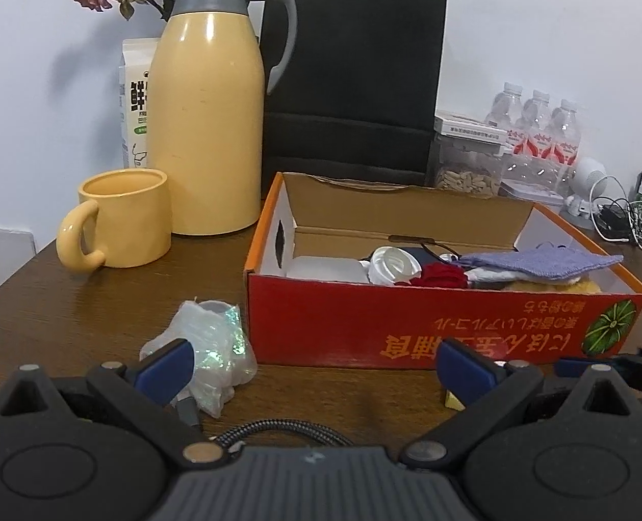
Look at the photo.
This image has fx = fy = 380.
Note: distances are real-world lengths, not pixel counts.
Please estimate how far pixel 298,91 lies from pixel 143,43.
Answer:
about 22.8 centimeters
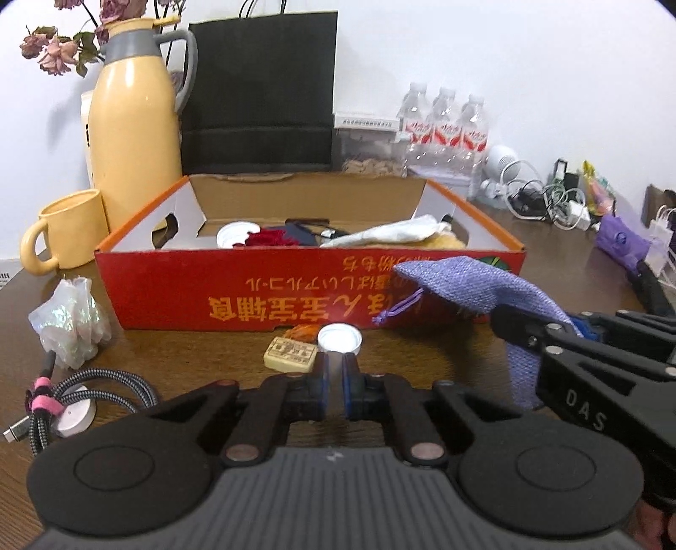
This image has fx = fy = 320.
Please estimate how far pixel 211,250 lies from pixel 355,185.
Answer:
about 26.0 centimeters
